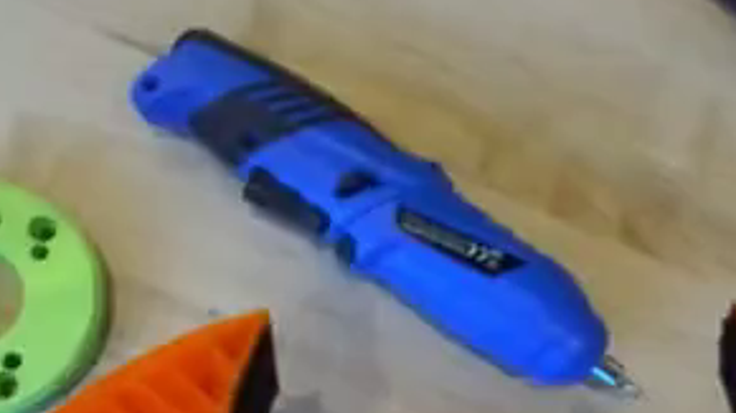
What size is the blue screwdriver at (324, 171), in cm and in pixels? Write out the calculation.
True size: about 22.0 cm
Endpoints: (158, 59), (622, 372)
Size in the image = sqrt((622 - 158)^2 + (372 - 59)^2) = 560 px
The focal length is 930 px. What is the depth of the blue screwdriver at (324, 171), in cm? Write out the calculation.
Depth = focal length * true size / size in the image = 930 * 22.0 / 560 = 36.5 cm
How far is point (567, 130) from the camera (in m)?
0.42
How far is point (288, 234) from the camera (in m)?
0.38
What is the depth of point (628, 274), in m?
0.41
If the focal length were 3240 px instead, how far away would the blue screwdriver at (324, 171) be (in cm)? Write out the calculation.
Depth = focal length * true size / size in the image = 3240 * 22.0 / 560 = 127.3 cm
